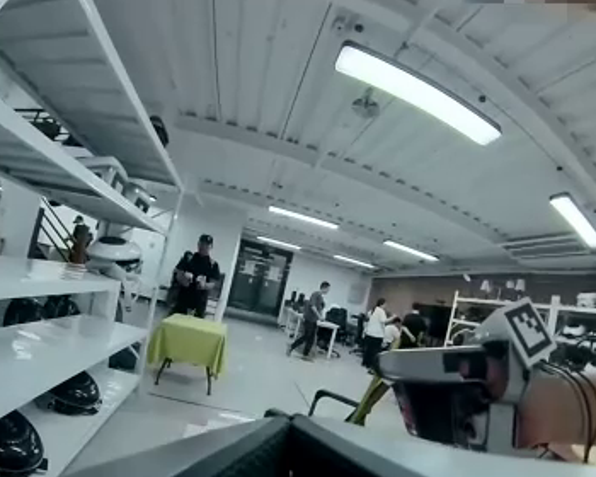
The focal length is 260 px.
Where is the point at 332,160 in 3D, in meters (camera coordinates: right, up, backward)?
(0.420, 0.941, -3.141)

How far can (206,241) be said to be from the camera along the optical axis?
2971 millimetres

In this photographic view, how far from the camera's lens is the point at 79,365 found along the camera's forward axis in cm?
85.9

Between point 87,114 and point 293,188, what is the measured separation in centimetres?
331.8

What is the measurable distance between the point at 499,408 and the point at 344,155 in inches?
125.24

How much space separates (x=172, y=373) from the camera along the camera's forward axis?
235.8cm

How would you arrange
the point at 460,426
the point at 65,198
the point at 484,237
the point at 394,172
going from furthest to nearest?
the point at 484,237, the point at 394,172, the point at 65,198, the point at 460,426

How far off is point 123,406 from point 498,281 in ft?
17.848

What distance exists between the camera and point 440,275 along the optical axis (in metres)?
4.918

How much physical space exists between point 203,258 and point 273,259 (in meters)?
2.371

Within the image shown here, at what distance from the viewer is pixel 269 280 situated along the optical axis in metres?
5.213

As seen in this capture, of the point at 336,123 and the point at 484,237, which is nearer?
the point at 336,123

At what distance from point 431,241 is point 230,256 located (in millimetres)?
3979

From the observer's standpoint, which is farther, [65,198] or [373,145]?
[373,145]

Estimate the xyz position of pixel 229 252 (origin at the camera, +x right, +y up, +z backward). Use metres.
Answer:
(-1.357, -0.263, -4.983)

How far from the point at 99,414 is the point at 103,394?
0.308 metres

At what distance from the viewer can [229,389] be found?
2.382 meters

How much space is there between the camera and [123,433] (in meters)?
1.152

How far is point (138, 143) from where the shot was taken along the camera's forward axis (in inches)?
55.29

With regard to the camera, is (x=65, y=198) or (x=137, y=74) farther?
(x=137, y=74)

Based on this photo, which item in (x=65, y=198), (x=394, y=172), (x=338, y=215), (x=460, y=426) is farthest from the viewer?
(x=338, y=215)

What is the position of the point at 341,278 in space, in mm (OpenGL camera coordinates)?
(929, -834, -5398)

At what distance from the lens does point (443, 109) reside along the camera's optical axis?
5.076ft
